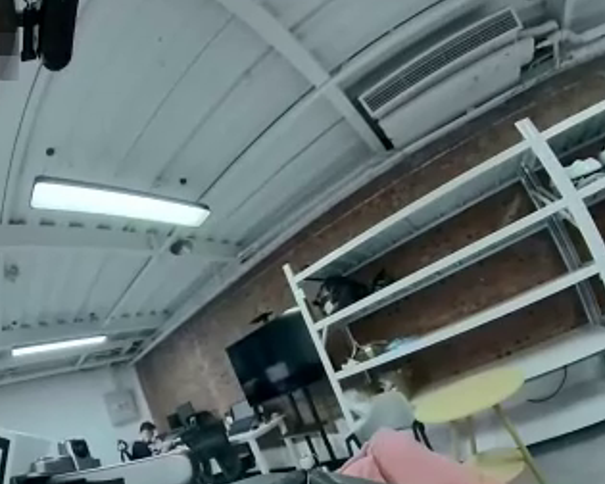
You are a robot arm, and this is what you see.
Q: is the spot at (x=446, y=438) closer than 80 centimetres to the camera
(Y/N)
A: N
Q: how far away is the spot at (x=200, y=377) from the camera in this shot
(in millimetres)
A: 3689
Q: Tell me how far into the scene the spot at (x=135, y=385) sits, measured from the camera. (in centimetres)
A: 459
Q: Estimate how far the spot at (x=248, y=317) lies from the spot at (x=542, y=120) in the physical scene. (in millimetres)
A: 3502
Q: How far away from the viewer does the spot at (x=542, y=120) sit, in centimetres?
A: 202
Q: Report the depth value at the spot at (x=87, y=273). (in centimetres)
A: 265
